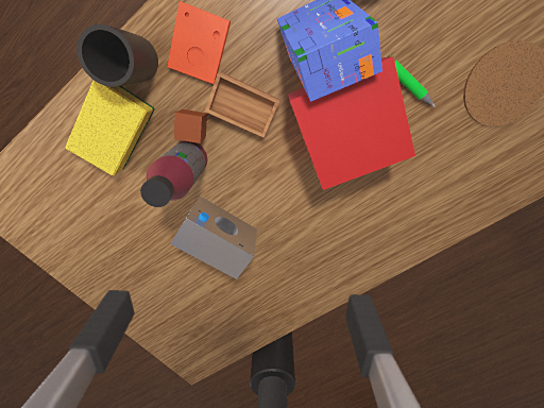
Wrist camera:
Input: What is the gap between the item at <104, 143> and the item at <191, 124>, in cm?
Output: 3.6 cm
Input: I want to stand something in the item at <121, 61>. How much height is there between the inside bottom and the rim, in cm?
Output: 6.8 cm
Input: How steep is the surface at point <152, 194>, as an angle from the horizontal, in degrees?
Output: 0 deg
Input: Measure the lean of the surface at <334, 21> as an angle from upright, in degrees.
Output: 24 deg
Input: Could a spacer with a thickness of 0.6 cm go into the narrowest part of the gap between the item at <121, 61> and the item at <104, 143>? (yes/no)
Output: Yes
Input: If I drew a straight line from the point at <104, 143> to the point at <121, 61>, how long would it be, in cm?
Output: 10.4 cm
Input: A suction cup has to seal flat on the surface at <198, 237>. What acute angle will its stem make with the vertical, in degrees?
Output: 0 deg
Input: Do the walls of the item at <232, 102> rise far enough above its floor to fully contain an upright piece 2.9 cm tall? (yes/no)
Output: No
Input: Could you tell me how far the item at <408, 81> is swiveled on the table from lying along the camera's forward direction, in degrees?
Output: 53 deg
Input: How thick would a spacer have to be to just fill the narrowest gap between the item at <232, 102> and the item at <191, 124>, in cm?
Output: 0.5 cm
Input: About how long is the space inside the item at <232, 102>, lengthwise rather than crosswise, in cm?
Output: 7.2 cm
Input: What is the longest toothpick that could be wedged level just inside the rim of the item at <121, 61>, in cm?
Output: 4.7 cm
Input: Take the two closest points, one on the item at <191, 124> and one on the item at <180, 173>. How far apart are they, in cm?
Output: 0.7 cm
